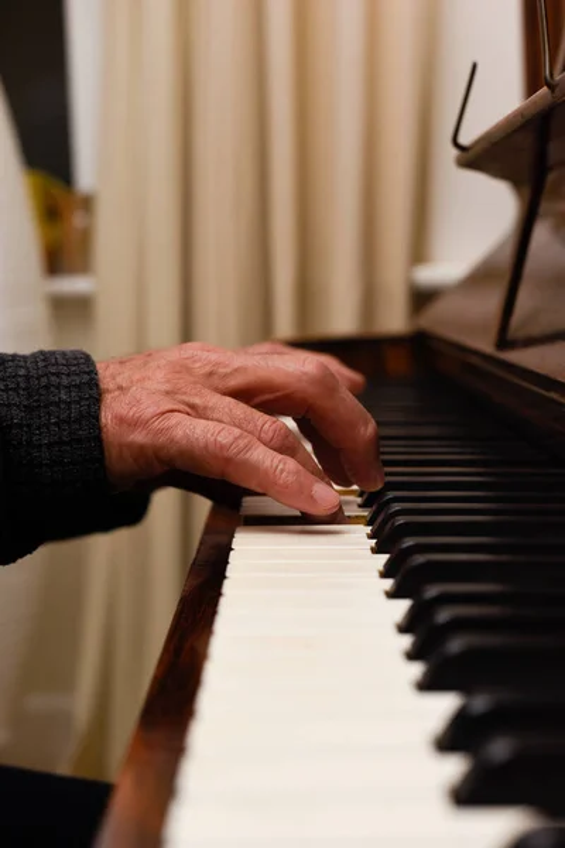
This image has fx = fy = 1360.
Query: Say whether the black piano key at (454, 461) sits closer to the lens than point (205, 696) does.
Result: No.
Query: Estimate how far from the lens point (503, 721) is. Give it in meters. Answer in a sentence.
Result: In camera coordinates, point (503, 721) has a depth of 0.516 m.
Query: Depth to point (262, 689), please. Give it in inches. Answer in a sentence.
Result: Point (262, 689) is at a depth of 22.3 in.
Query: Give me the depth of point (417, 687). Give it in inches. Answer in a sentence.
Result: The distance from the camera to point (417, 687) is 22.0 in.
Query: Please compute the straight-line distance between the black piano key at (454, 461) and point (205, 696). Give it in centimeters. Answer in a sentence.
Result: The black piano key at (454, 461) and point (205, 696) sit about 30.7 cm from each other.
